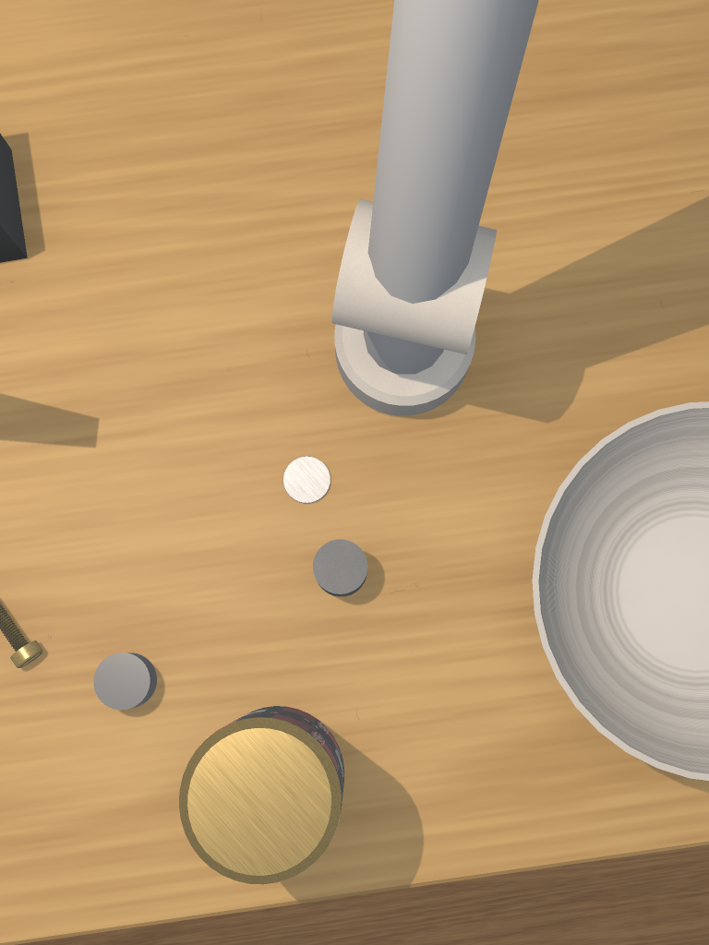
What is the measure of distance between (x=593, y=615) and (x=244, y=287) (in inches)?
9.70

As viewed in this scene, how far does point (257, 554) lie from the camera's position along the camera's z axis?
647mm

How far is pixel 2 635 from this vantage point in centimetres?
64.2

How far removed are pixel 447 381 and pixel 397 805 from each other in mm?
211

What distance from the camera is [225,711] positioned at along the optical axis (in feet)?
2.09

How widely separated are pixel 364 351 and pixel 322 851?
0.794 feet

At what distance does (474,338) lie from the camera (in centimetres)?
63.0

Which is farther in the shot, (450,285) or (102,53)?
(102,53)

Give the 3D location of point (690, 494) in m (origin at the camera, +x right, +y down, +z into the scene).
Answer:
(0.171, 0.011, 0.644)

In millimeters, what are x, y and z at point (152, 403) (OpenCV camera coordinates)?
(-105, -36, 658)

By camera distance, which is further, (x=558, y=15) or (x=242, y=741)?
(x=558, y=15)

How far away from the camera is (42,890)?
2.048ft

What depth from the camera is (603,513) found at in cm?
63.4

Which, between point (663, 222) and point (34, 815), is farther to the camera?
point (663, 222)

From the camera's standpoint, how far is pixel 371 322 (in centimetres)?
52.2

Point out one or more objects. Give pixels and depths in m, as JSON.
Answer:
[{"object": "coin", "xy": [306, 479], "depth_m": 0.651}, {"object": "can", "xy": [263, 795], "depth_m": 0.511}]

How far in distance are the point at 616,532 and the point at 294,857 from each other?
9.45 inches

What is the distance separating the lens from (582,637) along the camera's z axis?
623 mm
